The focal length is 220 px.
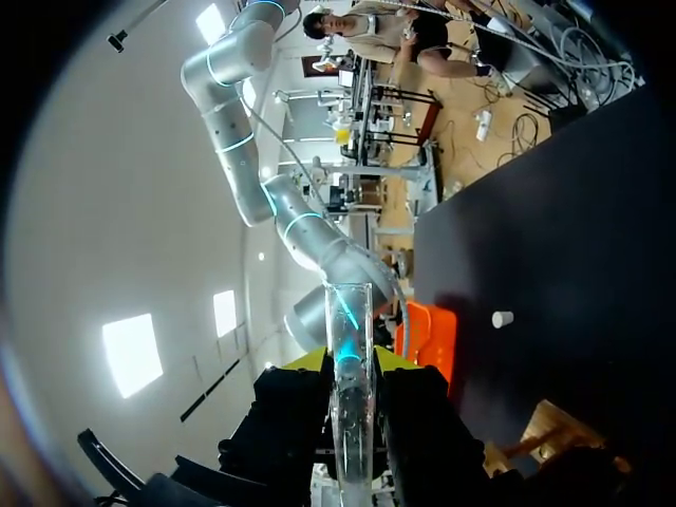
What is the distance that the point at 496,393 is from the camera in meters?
0.24

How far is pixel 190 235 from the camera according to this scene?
6.728ft

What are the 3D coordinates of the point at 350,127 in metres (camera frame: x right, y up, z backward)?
(0.016, 2.611, -3.696)

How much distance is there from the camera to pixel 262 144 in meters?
3.91

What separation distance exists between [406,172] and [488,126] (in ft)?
3.85

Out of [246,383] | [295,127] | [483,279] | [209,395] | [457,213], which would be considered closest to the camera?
[483,279]

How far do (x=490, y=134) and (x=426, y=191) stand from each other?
3.274 feet

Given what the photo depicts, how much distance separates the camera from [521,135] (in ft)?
2.64

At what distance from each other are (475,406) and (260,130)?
16.020ft

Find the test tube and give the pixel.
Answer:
(349,317)

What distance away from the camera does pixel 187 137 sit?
1684 mm

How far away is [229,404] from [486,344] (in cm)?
351.8

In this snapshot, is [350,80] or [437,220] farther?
[350,80]

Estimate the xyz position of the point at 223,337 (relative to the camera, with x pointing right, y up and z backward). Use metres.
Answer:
(-1.797, -1.041, -2.726)

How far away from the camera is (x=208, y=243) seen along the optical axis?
8.103 feet

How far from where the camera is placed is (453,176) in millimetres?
1672

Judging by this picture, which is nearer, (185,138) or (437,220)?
(437,220)

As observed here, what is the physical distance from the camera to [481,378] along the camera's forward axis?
291 millimetres
